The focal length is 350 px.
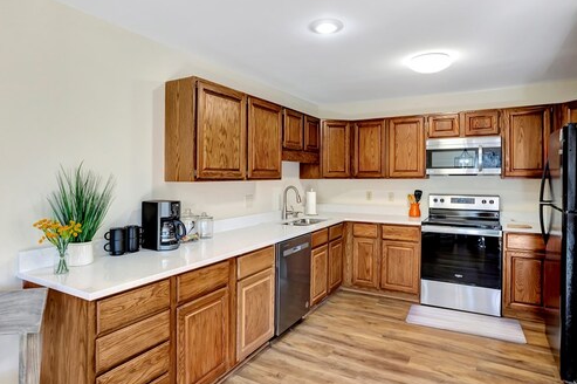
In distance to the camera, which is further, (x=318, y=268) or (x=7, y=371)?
(x=318, y=268)

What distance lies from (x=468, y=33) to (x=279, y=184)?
244cm

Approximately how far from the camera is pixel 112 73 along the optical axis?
228 cm

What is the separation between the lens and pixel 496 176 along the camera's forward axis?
3.88 meters

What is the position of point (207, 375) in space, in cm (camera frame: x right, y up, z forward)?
(-50, -114, 225)

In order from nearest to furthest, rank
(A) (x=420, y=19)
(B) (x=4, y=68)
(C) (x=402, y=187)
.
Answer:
(B) (x=4, y=68) < (A) (x=420, y=19) < (C) (x=402, y=187)

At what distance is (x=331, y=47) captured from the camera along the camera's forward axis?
267 cm

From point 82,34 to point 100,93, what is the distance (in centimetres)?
36

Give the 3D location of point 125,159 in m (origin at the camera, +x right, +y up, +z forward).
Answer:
(-1.13, 0.23, 2.39)

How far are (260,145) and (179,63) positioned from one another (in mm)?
957

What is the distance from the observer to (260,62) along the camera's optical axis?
121 inches

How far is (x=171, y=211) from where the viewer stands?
2438mm

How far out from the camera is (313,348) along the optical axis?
2.86 metres

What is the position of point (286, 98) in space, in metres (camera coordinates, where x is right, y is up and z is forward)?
(-0.03, 1.14, 4.17)

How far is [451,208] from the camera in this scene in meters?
4.09

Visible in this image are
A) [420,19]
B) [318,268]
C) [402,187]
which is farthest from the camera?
[402,187]

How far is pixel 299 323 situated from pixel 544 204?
229cm

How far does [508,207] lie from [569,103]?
4.05 ft

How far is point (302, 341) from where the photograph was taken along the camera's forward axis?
298cm

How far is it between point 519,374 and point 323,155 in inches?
111

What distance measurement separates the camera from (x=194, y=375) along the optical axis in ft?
7.05

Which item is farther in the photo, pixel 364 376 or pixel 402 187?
pixel 402 187
